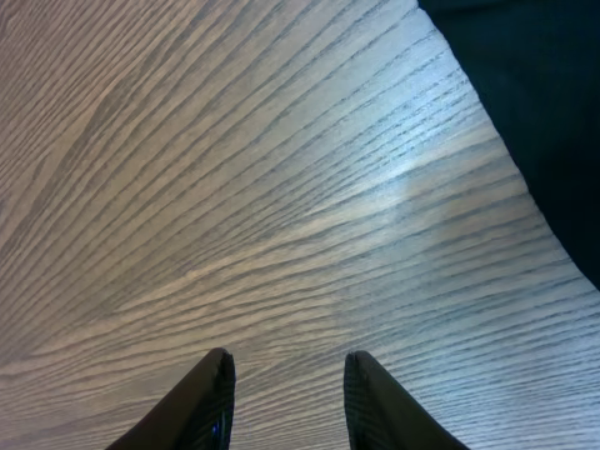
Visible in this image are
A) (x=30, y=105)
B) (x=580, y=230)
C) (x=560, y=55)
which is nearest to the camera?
(x=560, y=55)

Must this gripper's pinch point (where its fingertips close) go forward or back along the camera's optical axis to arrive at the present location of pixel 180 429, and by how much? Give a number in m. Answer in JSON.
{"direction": "back", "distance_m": 0.037}

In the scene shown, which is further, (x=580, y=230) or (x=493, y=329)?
(x=493, y=329)

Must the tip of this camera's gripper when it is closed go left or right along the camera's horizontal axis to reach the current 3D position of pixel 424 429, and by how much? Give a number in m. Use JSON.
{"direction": "right", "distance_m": 0.021}

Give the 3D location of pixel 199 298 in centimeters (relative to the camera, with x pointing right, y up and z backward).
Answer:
(-6.4, -4.7, -25.8)

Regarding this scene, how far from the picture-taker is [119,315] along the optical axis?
29.5 cm

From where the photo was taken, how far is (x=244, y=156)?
21.6 cm

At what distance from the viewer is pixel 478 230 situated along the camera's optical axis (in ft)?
0.59

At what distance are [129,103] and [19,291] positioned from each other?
0.22 m

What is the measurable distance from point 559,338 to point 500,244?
0.160 ft

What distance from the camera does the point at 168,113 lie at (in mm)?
228

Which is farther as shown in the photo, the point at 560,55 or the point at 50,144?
the point at 50,144

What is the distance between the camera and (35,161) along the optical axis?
0.933 feet

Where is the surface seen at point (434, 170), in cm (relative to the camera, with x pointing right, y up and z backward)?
(5.9, 2.4, -18.1)

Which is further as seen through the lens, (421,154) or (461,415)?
(461,415)

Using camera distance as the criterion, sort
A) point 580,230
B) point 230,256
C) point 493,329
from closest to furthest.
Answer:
point 580,230
point 493,329
point 230,256

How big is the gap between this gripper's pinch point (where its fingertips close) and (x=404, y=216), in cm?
11.6

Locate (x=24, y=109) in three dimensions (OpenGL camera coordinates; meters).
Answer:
(-0.192, 0.081, -0.274)

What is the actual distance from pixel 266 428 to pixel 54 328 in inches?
7.95

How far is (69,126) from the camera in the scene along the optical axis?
0.26m

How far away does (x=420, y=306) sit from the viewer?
20.1 cm

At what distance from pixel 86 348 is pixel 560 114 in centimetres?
34.9

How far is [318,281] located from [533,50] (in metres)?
0.14

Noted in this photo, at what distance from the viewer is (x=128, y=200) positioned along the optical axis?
10.20 inches

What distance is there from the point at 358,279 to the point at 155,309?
0.15 metres

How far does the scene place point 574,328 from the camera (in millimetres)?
176

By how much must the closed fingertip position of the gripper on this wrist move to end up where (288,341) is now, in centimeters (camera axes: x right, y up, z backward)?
(-0.4, -3.4, -14.4)
